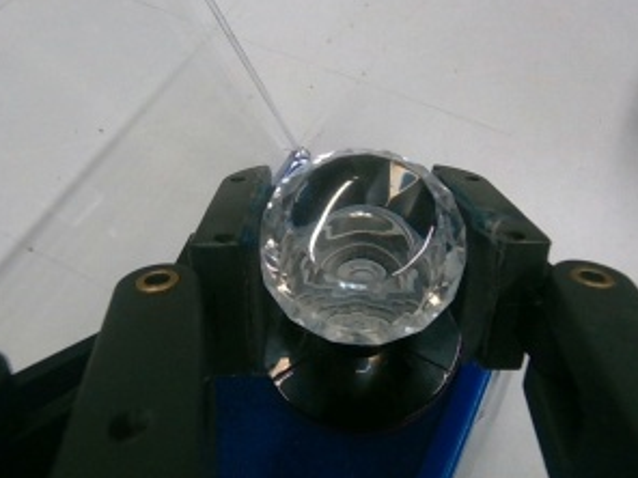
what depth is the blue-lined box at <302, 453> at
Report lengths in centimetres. about 11.9 cm
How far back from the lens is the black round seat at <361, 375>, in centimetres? about 10.4 cm
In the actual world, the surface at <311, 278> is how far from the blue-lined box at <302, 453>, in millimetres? about 53 mm
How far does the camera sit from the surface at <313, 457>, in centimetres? about 11.9 cm
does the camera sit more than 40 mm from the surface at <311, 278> yes
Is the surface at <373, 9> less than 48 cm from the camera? yes
